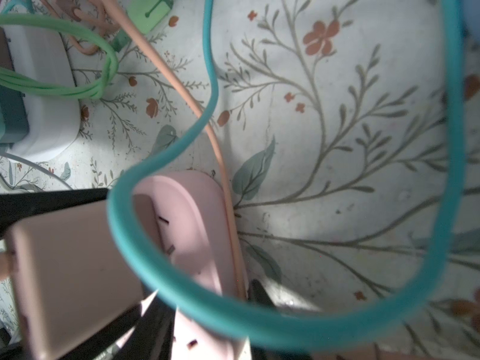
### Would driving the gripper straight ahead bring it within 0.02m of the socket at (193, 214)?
no

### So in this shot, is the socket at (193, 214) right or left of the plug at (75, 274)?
right

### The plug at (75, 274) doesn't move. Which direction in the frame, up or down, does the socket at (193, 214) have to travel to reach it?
down

